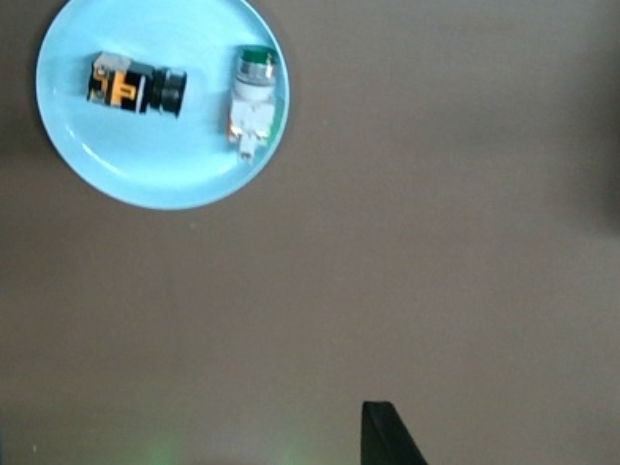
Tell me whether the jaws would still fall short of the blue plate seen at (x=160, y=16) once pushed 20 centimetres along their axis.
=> Yes.
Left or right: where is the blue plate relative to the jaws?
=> Left.
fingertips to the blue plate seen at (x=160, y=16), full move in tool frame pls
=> Left by 3.5 centimetres, then up by 15.8 centimetres, then forward by 28.9 centimetres.
